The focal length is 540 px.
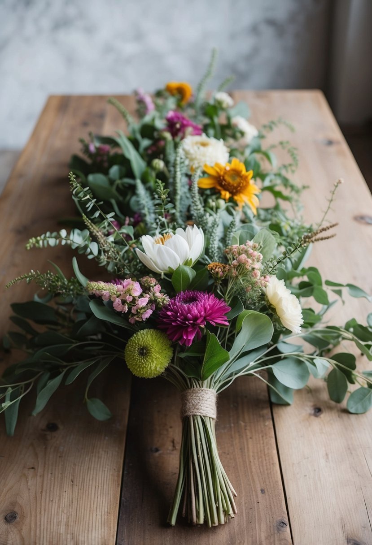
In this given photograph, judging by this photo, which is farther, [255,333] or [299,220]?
[299,220]

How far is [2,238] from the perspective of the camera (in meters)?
1.29

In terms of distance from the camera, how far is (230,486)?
738 mm

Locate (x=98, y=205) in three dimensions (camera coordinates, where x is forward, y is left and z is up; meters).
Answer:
(1.26, 0.20, 0.16)

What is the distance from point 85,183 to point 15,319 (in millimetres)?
451

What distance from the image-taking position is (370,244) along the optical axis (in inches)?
47.4

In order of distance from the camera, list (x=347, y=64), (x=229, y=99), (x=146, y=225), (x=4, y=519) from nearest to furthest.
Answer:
1. (x=4, y=519)
2. (x=146, y=225)
3. (x=229, y=99)
4. (x=347, y=64)

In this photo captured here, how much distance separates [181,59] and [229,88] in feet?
1.15

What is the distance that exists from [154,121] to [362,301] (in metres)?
0.70

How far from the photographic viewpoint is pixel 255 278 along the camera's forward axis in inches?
30.1

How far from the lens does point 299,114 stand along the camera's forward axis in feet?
5.76

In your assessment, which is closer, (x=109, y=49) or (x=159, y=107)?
(x=159, y=107)

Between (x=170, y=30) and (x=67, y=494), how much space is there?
2510 mm

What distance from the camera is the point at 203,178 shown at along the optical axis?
1.06m

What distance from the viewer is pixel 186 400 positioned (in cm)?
78

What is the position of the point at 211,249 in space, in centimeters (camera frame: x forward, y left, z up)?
(87, -4, 4)

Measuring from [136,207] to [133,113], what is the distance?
2.45ft

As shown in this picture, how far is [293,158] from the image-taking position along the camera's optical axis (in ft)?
4.31

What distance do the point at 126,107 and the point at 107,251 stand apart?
108 centimetres

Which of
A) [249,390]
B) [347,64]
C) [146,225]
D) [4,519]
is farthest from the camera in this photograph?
[347,64]

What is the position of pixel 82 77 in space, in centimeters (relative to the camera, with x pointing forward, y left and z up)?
(287, 55, 104)

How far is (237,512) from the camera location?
0.73 m

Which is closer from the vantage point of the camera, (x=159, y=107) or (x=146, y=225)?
(x=146, y=225)
